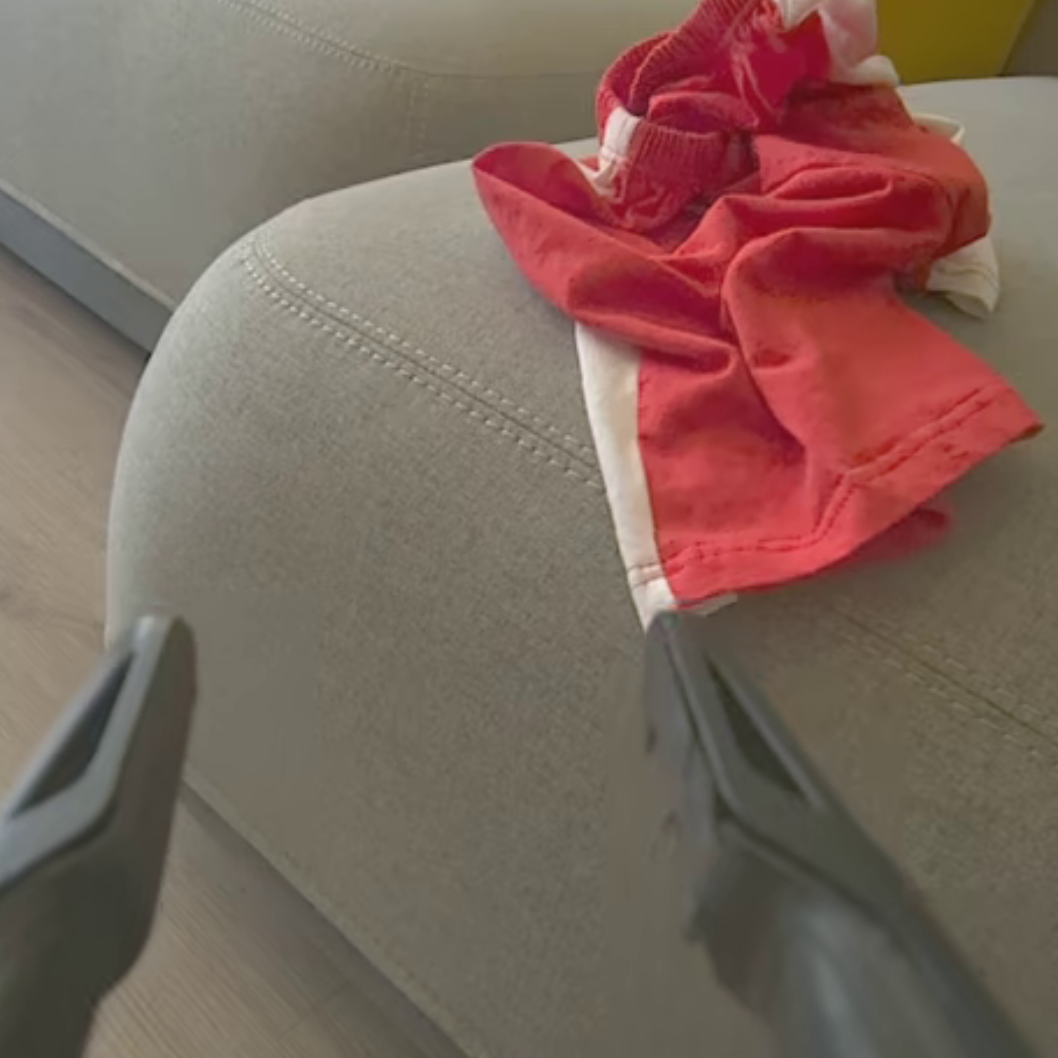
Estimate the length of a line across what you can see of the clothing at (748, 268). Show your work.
True size ≈ 14.7 cm
Opposite edges: (577, 334), (981, 181)
Size in the image = √((981 - 577)² + (334 - 181)²) = 432 px
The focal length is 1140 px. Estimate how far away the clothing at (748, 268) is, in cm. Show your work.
Distance from the camera = focal length × true size / size in the image = 1140 × 14.7 / 432 = 38.8 cm
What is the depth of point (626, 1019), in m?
0.369
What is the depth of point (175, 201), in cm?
83.0
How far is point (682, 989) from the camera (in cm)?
34.9
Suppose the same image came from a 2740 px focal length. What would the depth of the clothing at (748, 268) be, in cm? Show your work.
Distance from the camera = focal length × true size / size in the image = 2740 × 14.7 / 432 = 93.2 cm
